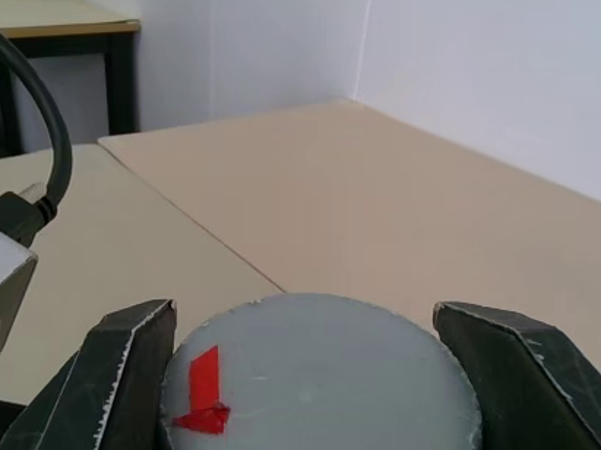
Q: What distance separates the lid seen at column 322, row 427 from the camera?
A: 2.9 in
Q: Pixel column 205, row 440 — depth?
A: 2.9 in
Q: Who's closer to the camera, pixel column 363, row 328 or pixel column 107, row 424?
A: Pixel column 107, row 424
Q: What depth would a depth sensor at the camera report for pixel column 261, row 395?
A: 3.1 in
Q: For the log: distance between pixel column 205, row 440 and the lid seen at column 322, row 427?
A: 0.6 in
